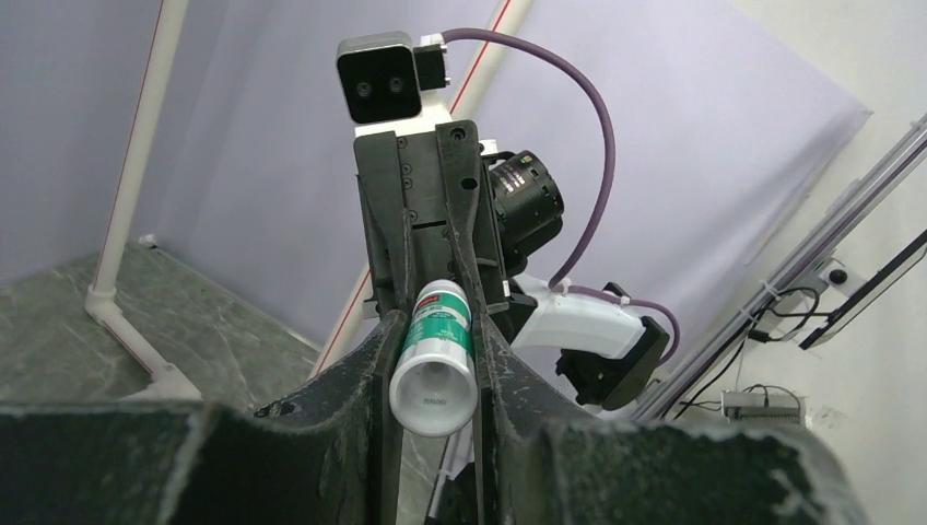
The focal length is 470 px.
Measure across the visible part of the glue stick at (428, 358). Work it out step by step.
Physical size ≈ 1.6 cm
Edges: (399, 358), (472, 358)
Apparent size = 472 − 399 = 73 px
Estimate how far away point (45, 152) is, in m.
0.628
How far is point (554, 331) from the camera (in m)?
0.442
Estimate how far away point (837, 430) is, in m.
1.082
